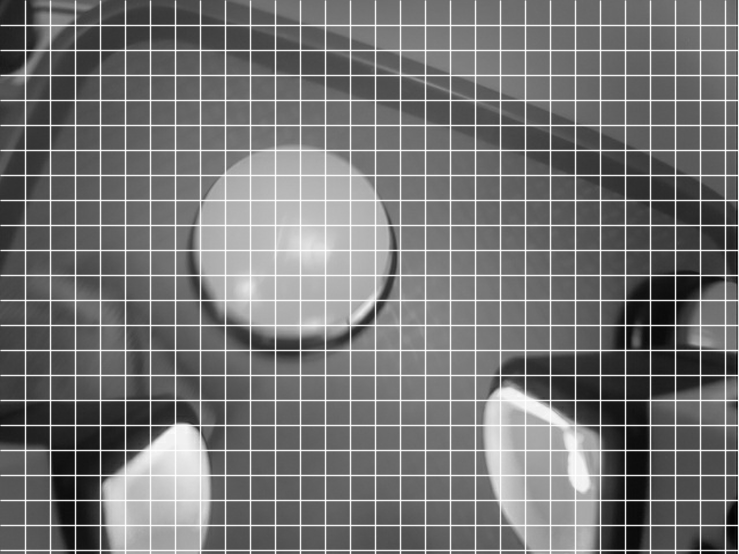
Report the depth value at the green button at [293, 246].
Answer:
around 14 cm
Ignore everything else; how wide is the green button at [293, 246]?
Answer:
around 7 cm
